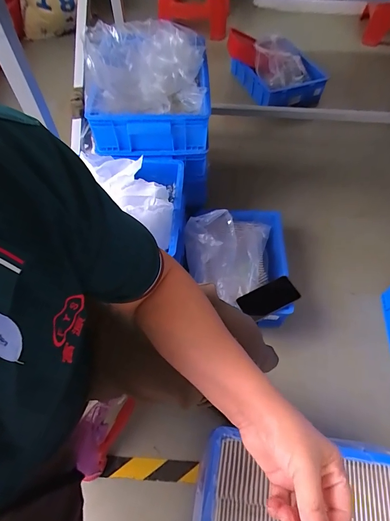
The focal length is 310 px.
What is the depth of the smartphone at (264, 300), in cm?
82.6
